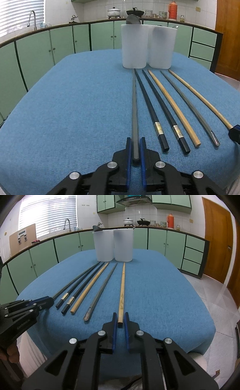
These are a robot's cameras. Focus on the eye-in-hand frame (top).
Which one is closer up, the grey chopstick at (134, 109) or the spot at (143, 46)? grey chopstick at (134, 109)
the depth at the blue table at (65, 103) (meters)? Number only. 0.198
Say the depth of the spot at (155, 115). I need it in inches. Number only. 6.2
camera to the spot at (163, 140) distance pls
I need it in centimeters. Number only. 12.2
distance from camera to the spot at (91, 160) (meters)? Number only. 0.111
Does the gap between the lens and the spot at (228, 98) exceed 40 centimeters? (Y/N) N
